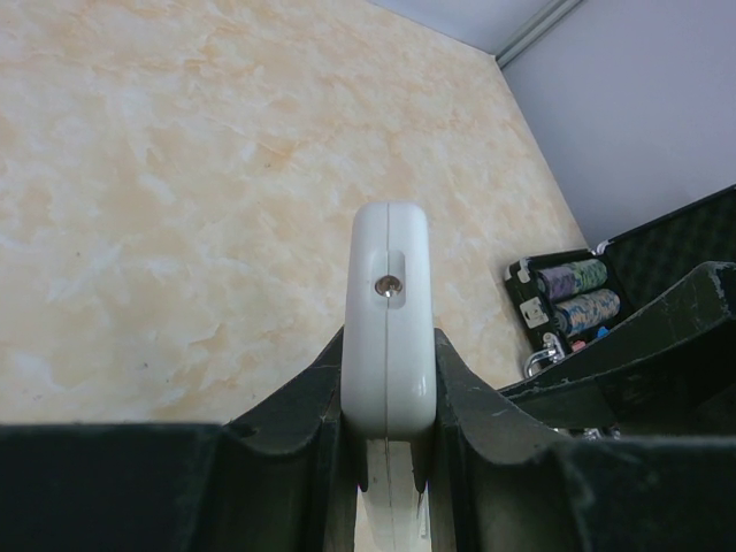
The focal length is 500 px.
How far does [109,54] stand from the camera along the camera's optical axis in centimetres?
35.5

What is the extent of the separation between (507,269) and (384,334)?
1.574 ft

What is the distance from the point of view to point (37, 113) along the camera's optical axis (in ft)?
0.997

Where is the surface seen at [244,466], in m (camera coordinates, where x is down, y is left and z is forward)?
(0.016, 0.010, 0.042)

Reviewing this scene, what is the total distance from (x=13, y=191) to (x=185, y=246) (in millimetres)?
95

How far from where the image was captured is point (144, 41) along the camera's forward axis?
1.240 ft

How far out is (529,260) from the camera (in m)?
0.544

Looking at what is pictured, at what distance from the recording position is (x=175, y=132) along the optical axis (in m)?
0.361

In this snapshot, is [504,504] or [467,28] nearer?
[504,504]

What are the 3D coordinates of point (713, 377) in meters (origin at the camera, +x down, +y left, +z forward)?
(0.035, -0.119, 0.164)

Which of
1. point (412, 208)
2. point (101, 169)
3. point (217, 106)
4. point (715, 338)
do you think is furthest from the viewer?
point (217, 106)

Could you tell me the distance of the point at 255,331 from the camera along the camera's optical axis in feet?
1.099

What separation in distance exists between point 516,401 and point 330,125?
0.360 metres

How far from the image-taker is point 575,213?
2.741 ft

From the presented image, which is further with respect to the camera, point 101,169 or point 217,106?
point 217,106

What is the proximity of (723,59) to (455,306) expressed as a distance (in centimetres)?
56.6

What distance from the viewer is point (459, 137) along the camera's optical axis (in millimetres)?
641
